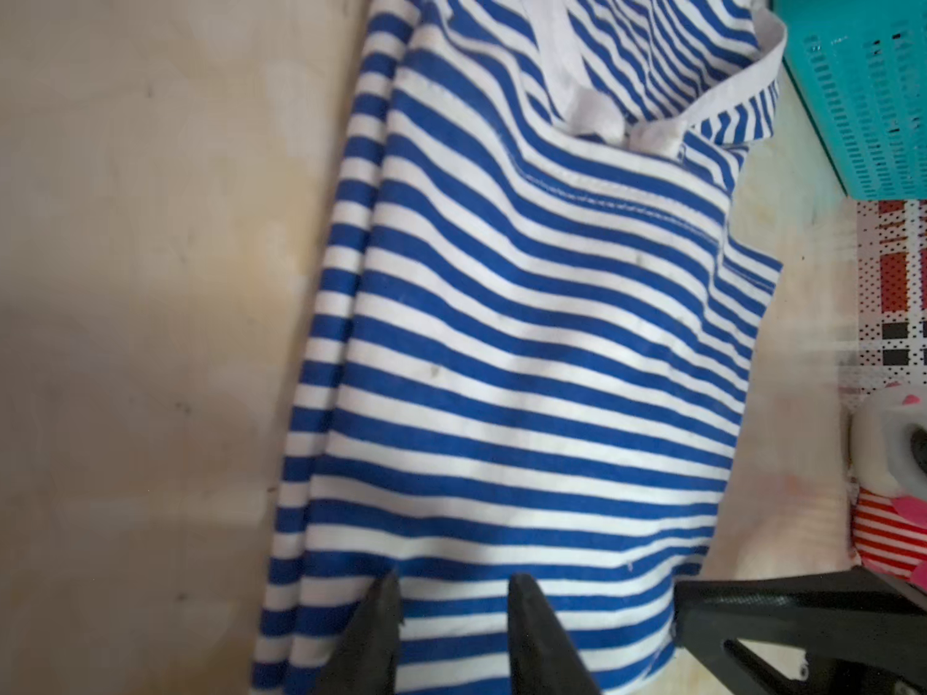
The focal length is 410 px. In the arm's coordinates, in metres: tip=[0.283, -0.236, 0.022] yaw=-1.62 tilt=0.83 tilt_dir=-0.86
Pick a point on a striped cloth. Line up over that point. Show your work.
Striped cloth: pixel (543, 297)
Going straight down, the gripper lands at: (435, 591)
Error right in the picture ~ 0.033 m
Error up in the picture ~ 0.069 m
Picture right, in the arm's axes = (cos(yaw), sin(yaw)) = (cos(-1.62), sin(-1.62)) = (-0.049, -0.999)
Picture up, in the arm's axes = (-sin(yaw), cos(yaw)) = (0.999, -0.049)
Move = error right * picture right + error up * picture up = 0.033 * (-0.049, -0.999) + 0.069 * (0.999, -0.049) = (0.067, -0.036) m
Target = tip + move = (0.283, -0.236) + (0.067, -0.036) = (0.350, -0.272) m
Distance to move = sqrt(0.067**2 + (-0.036)**2) = 0.076 m
Lined up before the move (within 0.02 m)? 0.076 >= 0.02, so no
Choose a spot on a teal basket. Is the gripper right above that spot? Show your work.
Teal basket: pixel (903, 70)
Going straight down, the gripper lands at: (435, 591)
Error right in the picture ~ 0.362 m
Error up in the picture ~ 0.255 m
Picture right, in the arm's axes = (cos(yaw), sin(yaw)) = (cos(-1.62), sin(-1.62)) = (-0.049, -0.999)
Picture up, in the arm's axes = (-sin(yaw), cos(yaw)) = (0.999, -0.049)
Move = error right * picture right + error up * picture up = 0.362 * (-0.049, -0.999) + 0.255 * (0.999, -0.049) = (0.237, -0.374) m
Target = tip + move = (0.283, -0.236) + (0.237, -0.374) = (0.520, -0.610) m
Distance to move = sqrt(0.237**2 + (-0.374)**2) = 0.443 m
Lined up (within 0.02 m)? 0.443 >= 0.02, so no
